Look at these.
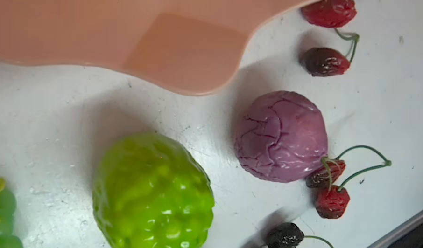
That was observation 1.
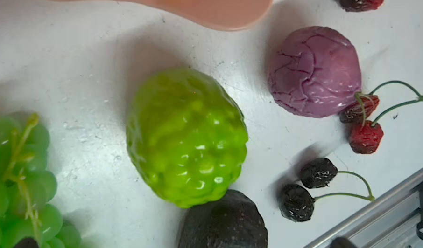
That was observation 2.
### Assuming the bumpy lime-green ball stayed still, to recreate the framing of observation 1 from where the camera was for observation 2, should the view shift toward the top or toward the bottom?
Toward the top.

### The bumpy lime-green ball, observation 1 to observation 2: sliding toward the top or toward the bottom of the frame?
Toward the top.

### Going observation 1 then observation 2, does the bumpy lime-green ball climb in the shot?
Yes.

